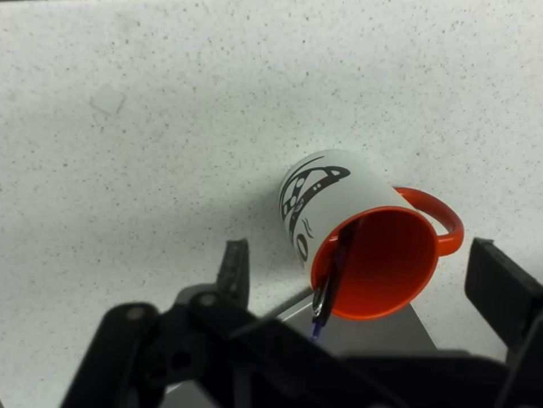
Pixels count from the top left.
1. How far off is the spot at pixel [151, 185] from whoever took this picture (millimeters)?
303 millimeters
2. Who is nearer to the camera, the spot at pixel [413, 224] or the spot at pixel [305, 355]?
the spot at pixel [305, 355]
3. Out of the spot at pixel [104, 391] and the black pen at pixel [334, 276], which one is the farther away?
the black pen at pixel [334, 276]
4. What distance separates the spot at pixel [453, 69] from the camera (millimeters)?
309 millimeters
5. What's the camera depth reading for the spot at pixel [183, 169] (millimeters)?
303 millimeters
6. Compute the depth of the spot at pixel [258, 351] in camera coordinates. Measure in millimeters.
88 millimeters
